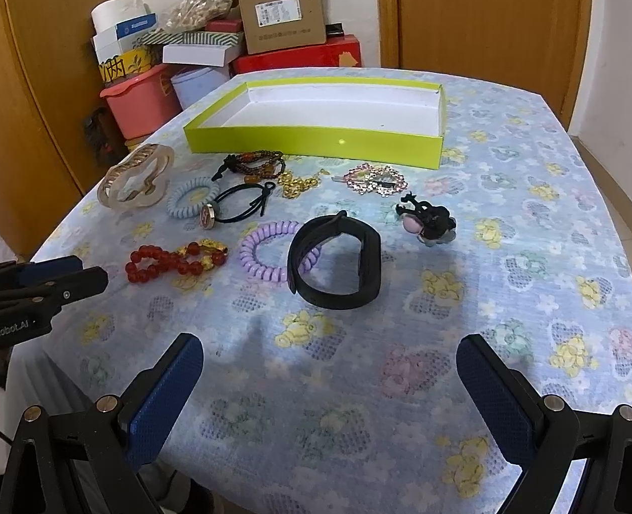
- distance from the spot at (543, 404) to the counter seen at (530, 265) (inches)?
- about 5.8 in
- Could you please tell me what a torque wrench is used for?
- A torque wrench is used to tighten bolts or nuts to a specific torque.
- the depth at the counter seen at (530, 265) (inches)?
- about 6.8 in
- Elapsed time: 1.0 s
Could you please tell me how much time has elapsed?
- 1.0 s
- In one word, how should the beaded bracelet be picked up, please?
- Gently
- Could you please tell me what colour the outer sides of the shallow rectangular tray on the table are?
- The outer sides of the tray are lime green.
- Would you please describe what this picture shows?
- Several bracelets, bands and hair accessories lie in front of a shallow tray on a table with a floral cloth, with black gripper jaws at the edges of the view.
